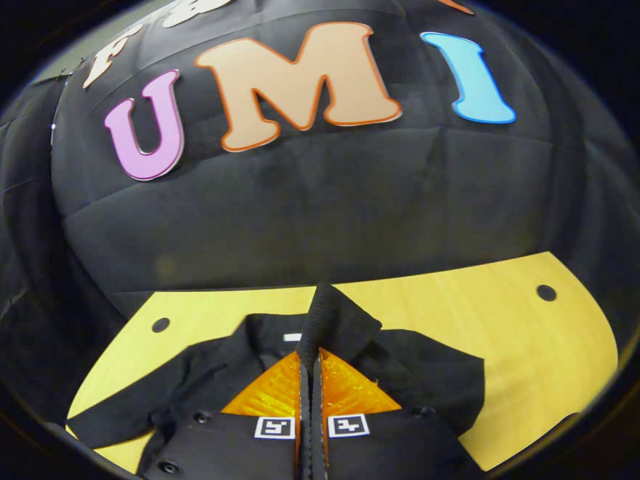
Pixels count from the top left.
How far back from the lens is pixel (233, 184), in meters? about 0.476 m
So how far away from us is pixel (378, 199) in this picture, in meters? about 0.470 m
Checking: how far is pixel (212, 312) from my camera right now, in meters? about 0.444 m
Need depth of pixel (400, 211) from the camera. Answer in meters. about 0.476 m
What's the depth to pixel (295, 309), in meters? about 0.430 m
